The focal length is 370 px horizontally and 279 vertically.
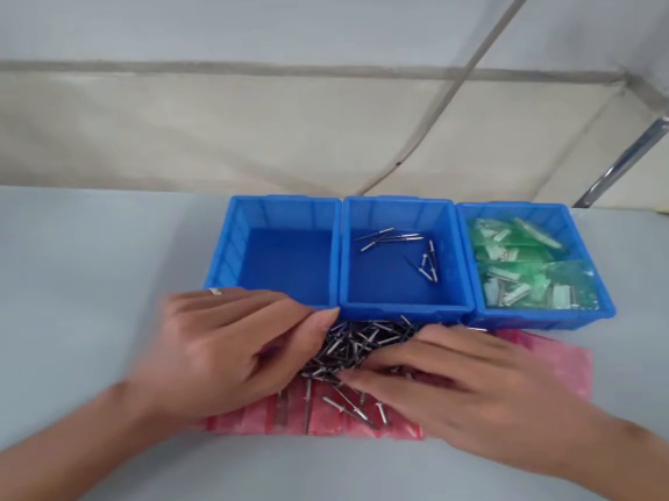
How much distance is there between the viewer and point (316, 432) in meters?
0.216

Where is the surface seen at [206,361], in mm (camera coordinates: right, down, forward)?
(-57, 66, 157)

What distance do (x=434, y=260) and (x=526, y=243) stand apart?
7.7cm

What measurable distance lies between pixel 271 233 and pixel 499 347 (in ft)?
0.847

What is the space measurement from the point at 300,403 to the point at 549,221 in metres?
0.303

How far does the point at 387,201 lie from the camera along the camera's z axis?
33.9cm

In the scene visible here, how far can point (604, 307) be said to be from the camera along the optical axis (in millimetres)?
254

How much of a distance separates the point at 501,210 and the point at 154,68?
14.11 inches

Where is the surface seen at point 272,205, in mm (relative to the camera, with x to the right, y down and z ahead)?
(-56, -52, 349)

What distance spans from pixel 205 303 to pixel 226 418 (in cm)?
11.9

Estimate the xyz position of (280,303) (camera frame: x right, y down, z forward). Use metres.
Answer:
(-0.027, 0.037, 0.186)

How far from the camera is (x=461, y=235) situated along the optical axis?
1.007ft

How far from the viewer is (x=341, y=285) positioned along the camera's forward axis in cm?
26.7

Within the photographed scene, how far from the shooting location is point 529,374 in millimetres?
187

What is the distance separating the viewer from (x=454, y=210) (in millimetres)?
328

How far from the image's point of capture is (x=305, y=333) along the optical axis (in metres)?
0.183

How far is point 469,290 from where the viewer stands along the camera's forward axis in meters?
0.265

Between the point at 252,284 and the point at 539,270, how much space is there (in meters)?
0.240
